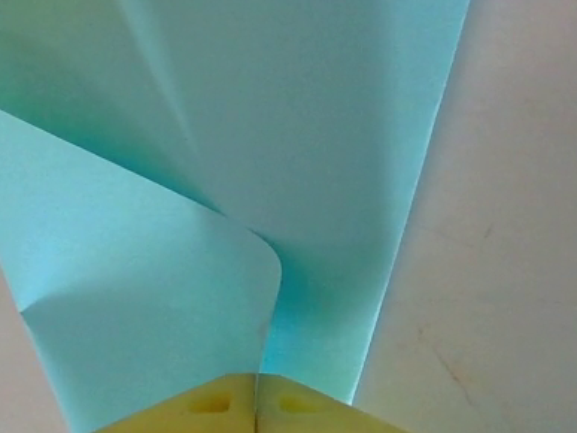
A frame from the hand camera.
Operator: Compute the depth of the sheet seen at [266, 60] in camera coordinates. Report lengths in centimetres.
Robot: ~9.5 centimetres
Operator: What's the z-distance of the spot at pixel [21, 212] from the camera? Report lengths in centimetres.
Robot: ~11.9 centimetres
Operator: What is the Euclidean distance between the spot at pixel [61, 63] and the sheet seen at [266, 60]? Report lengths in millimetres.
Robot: ~43 millimetres
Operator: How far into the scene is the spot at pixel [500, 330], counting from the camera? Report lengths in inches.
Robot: ~3.5 inches
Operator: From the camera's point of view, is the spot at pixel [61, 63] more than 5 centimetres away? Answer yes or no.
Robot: yes
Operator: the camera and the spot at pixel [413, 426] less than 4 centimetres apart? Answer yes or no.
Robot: no
